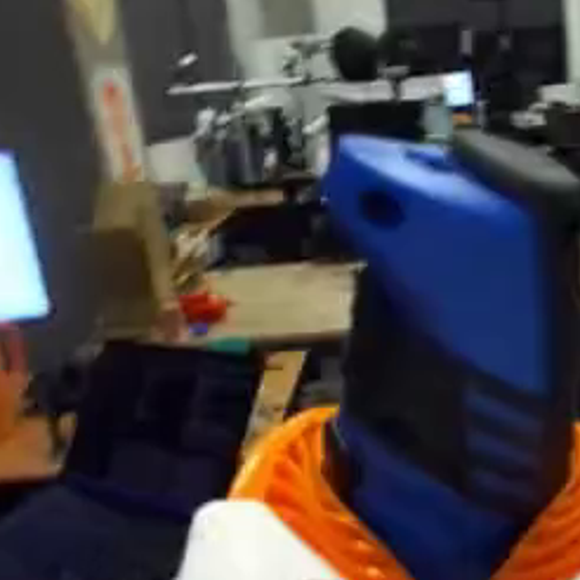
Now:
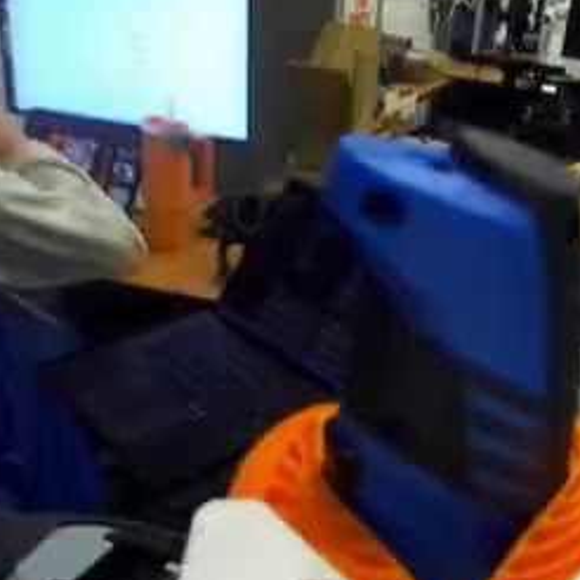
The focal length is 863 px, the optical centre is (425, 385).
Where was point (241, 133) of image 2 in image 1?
[42, 309]
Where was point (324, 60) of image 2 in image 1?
[107, 221]
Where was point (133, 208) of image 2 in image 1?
out of view
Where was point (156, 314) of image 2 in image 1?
out of view
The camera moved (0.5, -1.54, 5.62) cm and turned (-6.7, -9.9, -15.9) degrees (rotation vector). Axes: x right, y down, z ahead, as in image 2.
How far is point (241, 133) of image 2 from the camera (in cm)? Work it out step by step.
Same point in image 1: (42, 309)
Lens distortion: small
Without the rotation = (42, 309) rotated by (6.7, 9.9, 15.9) degrees = (248, 135)
Shift in x = 248 - 241 = 7 px, too small to triangulate
Depth by eye: about 189.2 cm
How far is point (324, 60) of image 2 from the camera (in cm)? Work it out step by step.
Same point in image 1: (107, 221)
Lens distortion: small
Without the rotation = (107, 221) rotated by (6.7, 9.9, 15.9) degrees = (328, 63)
Shift in x = 328 - 324 = 4 px, too small to triangulate
Depth by eye: about 234.0 cm
